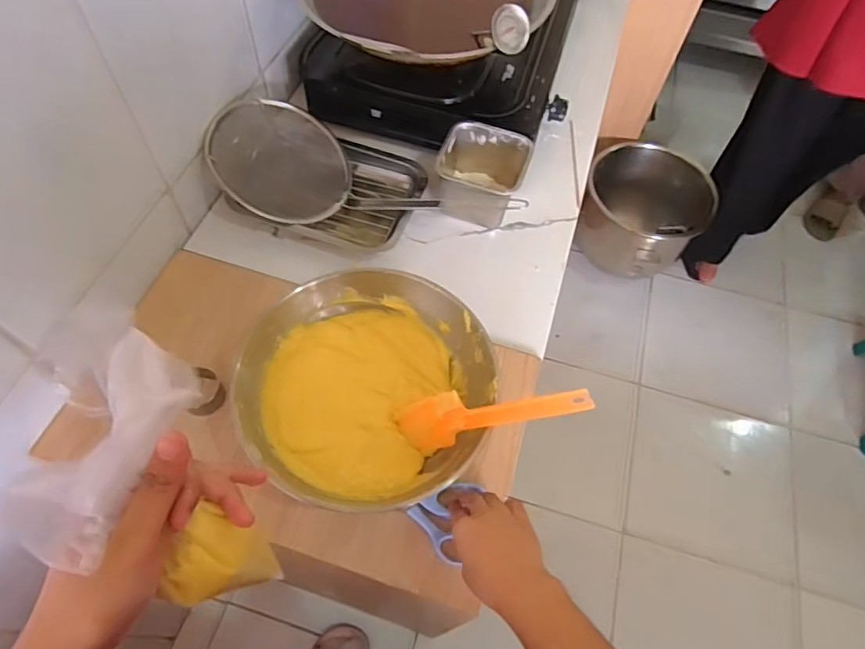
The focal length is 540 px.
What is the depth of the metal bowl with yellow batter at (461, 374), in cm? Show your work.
Endpoints: (231, 389), (497, 389)
Real size ≈ 29.0 cm
Apparent size = 497 - 231 = 266 px
Distance from the camera = focal length · real size / apparent size = 540 · 29.0 / 266 = 58.9 cm
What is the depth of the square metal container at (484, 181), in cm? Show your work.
Endpoints: (484, 124), (484, 227)
Real size ≈ 14.9 cm
Apparent size = 227 - 124 = 103 px
Distance from the camera = focal length · real size / apparent size = 540 · 14.9 / 103 = 78.1 cm
